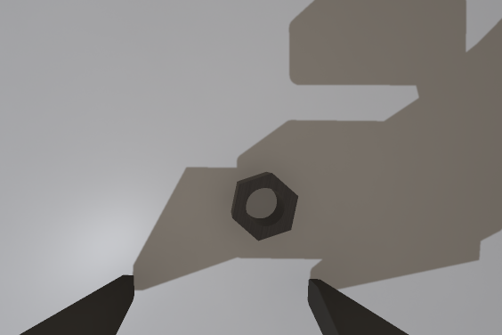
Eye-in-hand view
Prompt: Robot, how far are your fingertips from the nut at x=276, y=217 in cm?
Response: 4.3

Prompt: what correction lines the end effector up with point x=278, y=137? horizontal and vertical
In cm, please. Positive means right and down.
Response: [+2.7, -7.1]

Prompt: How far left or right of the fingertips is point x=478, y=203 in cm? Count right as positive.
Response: +12.4

